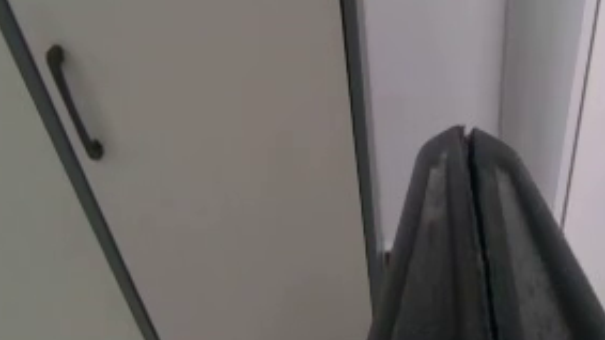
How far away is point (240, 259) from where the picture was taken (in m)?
0.685

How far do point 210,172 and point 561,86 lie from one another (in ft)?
1.016

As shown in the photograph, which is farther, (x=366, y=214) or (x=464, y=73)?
(x=464, y=73)

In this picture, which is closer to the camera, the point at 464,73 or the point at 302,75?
the point at 302,75

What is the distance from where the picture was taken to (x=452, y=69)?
86.0 centimetres

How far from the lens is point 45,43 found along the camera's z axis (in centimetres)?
55.0

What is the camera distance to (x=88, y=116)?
589 millimetres

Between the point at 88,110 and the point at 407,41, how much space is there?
40.1cm

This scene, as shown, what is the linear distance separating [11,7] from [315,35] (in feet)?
0.701

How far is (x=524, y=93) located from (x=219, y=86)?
342 millimetres

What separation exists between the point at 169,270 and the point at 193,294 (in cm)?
3.9

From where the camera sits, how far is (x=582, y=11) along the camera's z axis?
0.508 metres

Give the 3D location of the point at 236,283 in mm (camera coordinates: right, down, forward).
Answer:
(-63, 112, 710)

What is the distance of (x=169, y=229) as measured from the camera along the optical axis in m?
0.663

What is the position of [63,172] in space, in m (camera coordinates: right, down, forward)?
(-0.197, 0.002, 0.626)

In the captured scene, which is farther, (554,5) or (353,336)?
(353,336)

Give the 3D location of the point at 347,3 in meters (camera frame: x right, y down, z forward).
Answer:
(0.033, -0.118, 0.504)

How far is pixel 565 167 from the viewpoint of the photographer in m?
0.603

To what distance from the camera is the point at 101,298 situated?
73.2cm

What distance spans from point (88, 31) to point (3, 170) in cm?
16.5

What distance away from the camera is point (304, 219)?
2.120ft
